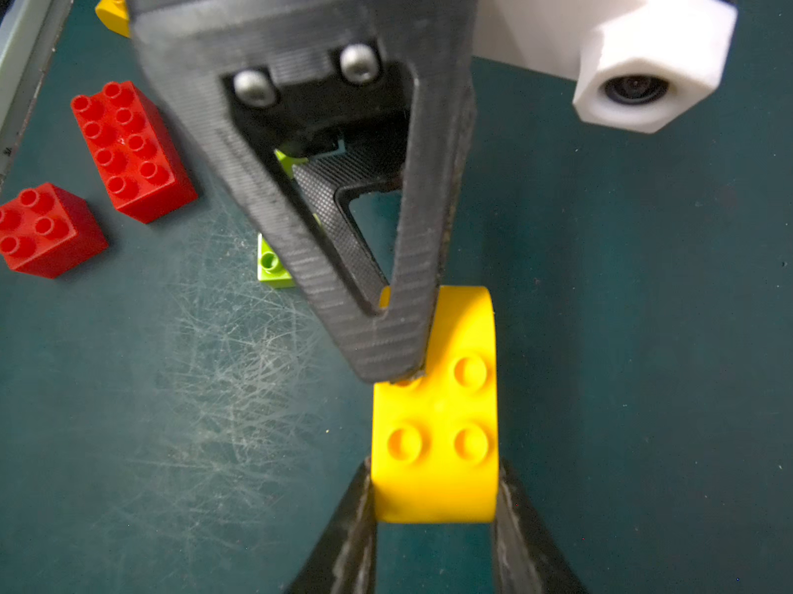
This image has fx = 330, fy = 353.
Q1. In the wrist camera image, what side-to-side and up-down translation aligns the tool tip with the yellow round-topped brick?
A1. 0.1 inches right; 0.8 inches up

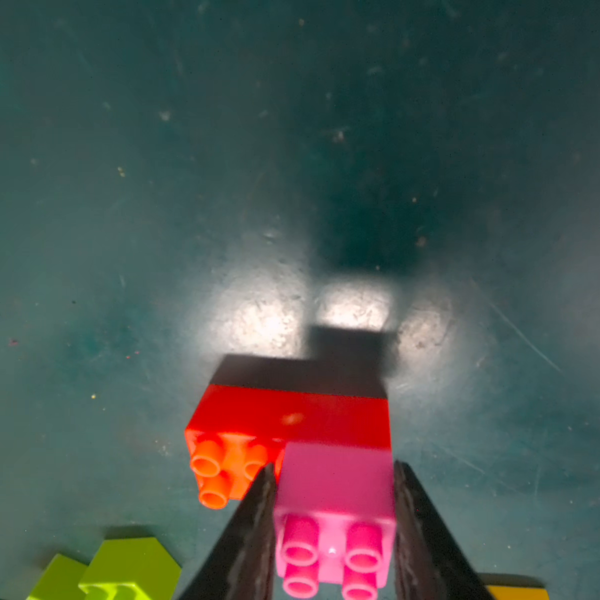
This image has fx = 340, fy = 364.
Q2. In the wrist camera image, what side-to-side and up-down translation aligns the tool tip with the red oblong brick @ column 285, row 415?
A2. 0.5 inches left; 0.2 inches up

